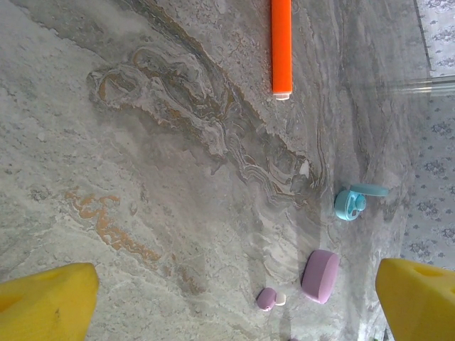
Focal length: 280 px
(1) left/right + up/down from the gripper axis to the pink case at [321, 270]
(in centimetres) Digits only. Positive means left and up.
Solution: [-9.9, -16.4]
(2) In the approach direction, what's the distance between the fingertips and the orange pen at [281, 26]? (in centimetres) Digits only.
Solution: 18.4
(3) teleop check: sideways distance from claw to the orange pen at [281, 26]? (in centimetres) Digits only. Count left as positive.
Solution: -3.8
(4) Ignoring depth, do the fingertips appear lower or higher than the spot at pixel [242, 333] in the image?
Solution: higher
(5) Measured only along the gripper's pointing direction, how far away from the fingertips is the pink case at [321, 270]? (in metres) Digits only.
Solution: 0.167
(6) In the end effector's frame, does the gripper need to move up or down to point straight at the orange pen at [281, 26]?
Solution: up
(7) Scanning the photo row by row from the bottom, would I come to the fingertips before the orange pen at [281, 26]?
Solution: yes
